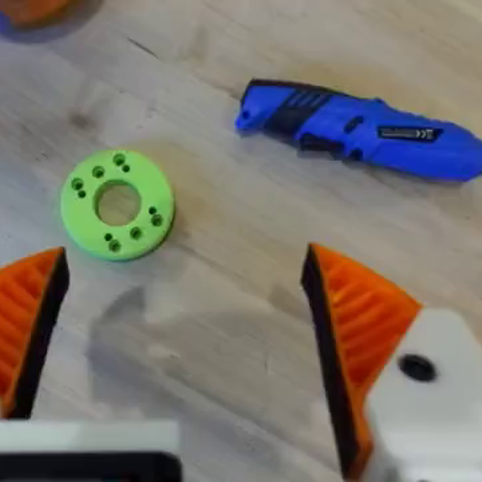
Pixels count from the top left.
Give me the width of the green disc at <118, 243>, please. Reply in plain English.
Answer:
8.6 centimetres wide.
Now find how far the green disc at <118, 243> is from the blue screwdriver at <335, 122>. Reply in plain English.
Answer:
Estimated: 19.3 centimetres.
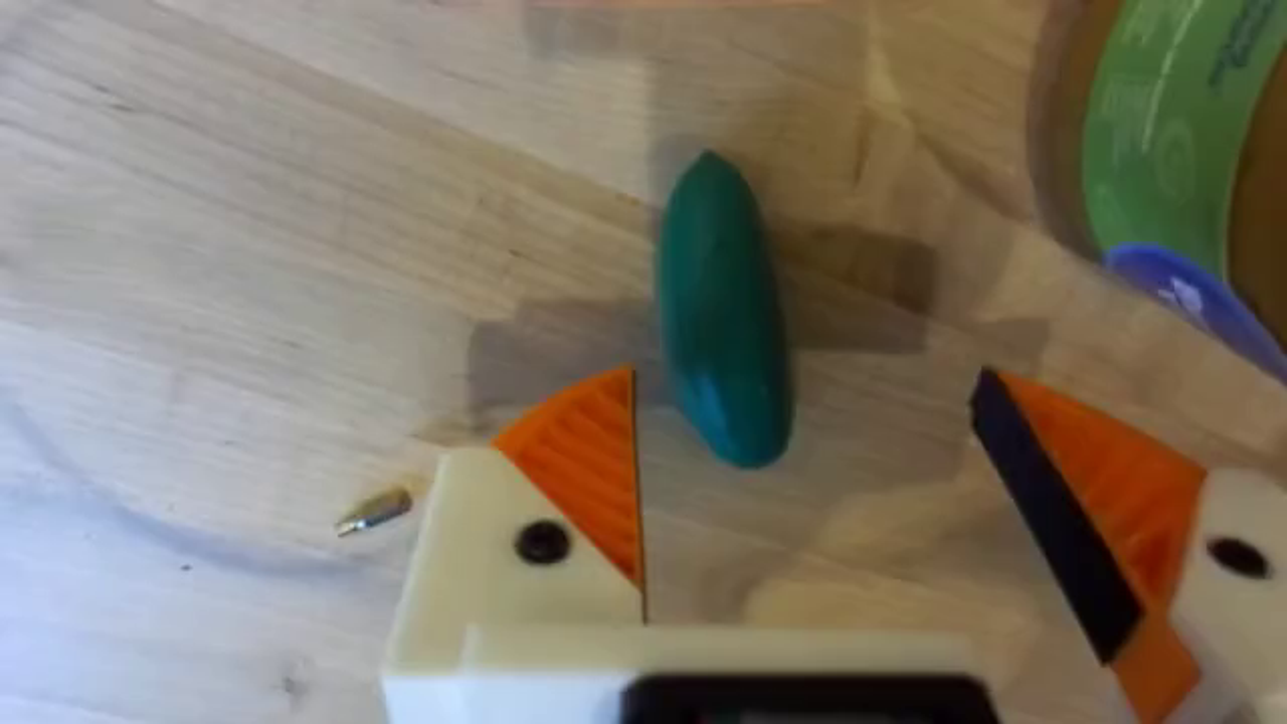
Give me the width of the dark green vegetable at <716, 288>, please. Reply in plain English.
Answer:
3.2 centimetres wide.
